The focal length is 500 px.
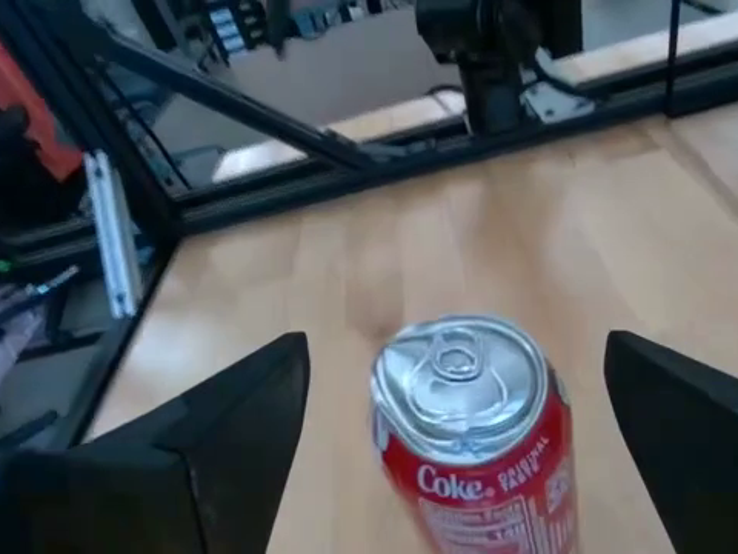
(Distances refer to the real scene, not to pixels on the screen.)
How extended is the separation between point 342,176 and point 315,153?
0.036 metres

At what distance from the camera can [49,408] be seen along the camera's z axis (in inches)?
64.74

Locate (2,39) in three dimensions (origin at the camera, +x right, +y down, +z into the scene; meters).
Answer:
(-0.289, -0.188, 0.419)

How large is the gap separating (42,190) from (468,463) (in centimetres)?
266.7

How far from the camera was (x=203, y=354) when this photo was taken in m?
0.397

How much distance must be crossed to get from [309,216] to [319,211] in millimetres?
10

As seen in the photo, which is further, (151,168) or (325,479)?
(151,168)

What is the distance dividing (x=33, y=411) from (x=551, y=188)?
1.810 meters

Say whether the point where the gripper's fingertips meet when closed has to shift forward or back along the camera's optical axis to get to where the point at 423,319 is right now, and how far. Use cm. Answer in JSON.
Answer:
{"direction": "forward", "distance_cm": 24.0}

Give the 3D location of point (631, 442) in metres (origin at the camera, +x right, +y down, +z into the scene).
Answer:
(0.051, 0.032, 0.092)

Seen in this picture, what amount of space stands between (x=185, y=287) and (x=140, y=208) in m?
0.097

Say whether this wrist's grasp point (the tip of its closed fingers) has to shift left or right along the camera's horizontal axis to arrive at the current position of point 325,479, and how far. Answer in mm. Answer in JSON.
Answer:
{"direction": "left", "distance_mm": 44}

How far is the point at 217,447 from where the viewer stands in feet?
0.219

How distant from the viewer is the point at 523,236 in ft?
1.246

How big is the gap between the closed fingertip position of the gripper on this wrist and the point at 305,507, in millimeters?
203

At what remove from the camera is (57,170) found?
247.0cm

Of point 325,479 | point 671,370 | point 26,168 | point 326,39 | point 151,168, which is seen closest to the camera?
point 671,370

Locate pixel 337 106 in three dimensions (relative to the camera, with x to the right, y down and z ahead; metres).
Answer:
(-0.106, -0.593, 1.760)

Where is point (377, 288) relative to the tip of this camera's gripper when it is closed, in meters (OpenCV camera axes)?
(-0.013, -0.009, 0.282)

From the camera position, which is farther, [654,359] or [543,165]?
[543,165]

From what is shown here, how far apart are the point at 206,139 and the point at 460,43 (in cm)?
279.4

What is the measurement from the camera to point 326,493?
27.3 cm

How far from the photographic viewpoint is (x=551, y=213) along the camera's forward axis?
0.390 meters

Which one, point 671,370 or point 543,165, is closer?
point 671,370

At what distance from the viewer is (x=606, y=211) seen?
0.371 m

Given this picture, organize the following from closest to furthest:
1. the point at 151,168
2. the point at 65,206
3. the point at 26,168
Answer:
the point at 151,168, the point at 26,168, the point at 65,206

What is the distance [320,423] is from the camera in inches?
12.22
